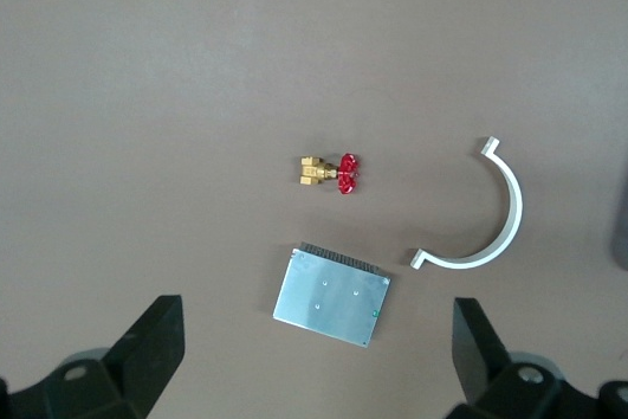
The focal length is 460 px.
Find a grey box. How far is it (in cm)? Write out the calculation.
Location: (331, 297)
Opposite edges: (286, 279), (380, 309)
Size in pixels = √((380 - 286)² + (309 - 279)²) = 99 px
Actual size ≈ 12.8 cm
Distance from the camera = focal length × actual size / size in pixels = 460 × 12.8 / 99 = 59.5 cm
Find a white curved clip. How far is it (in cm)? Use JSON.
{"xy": [497, 247], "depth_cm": 59.4}
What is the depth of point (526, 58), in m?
0.595
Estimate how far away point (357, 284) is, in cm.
58.6
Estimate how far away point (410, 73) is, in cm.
60.1
